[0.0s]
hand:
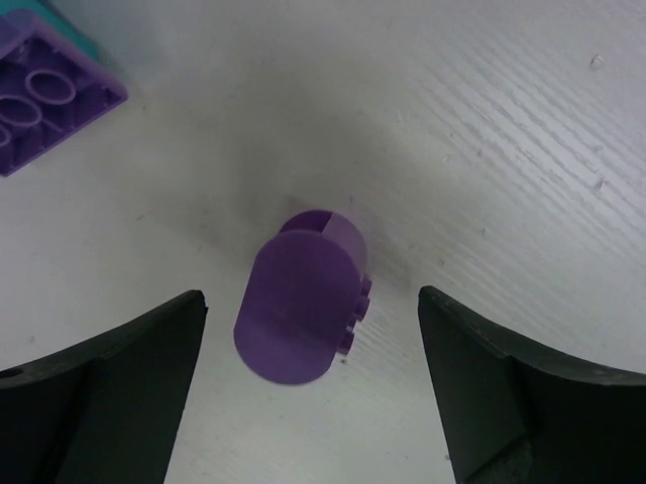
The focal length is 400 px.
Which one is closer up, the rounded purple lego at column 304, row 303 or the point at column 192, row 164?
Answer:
The rounded purple lego at column 304, row 303 is nearer.
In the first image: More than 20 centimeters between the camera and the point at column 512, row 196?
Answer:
no
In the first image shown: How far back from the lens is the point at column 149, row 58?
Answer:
Its depth is about 15.0 centimeters.
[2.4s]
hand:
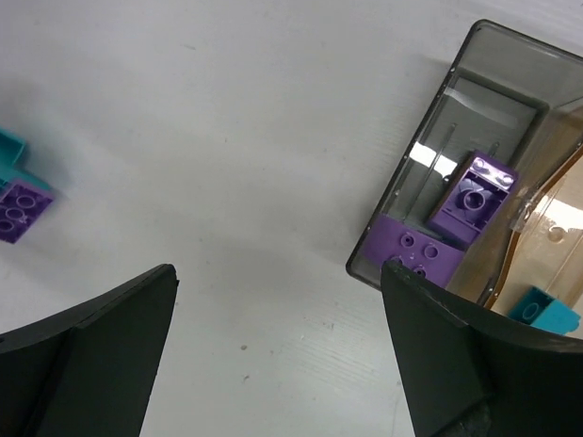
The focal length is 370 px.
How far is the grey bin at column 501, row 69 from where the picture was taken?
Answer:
Approximately 23.1 centimeters.
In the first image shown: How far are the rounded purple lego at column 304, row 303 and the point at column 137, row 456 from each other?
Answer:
They're about 6.4 centimeters apart.
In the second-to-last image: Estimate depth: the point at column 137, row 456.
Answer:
The depth is 9.6 centimeters.
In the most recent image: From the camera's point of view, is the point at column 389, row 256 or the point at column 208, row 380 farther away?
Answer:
That's the point at column 208, row 380.
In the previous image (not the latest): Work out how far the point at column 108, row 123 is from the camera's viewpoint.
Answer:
Around 16.1 centimeters.
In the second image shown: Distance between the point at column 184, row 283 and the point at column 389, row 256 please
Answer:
17.8 centimeters or so.
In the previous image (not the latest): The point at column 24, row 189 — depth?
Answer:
Close to 17.8 centimeters.
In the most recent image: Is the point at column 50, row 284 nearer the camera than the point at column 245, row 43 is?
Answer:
no
